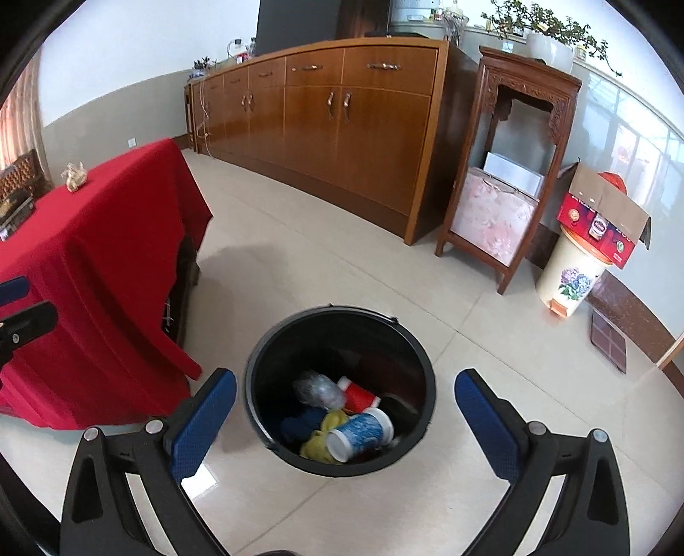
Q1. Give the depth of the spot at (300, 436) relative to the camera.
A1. Its depth is about 378mm.

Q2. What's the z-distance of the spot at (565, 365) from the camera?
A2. Approximately 577mm.

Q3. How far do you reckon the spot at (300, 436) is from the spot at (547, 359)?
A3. Looks like 738mm.

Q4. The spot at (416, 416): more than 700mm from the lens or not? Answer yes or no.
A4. No

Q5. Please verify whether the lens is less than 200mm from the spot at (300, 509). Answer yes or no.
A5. No

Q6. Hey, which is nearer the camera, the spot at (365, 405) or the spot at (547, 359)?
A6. The spot at (365, 405), by the look of it.

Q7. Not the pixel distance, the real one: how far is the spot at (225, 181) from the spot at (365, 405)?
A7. Estimated: 1503mm.

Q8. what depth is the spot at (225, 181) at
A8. Approximately 1429mm.

